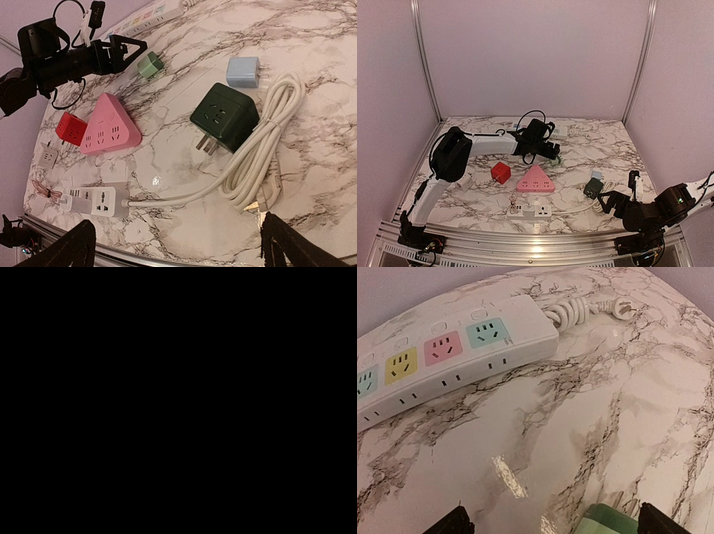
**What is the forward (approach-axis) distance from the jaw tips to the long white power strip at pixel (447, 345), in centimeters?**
10.2 centimetres.

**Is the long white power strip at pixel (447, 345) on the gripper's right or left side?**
Left.

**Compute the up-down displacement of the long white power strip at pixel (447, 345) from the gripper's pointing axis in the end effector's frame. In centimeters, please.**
7.9 centimetres up.

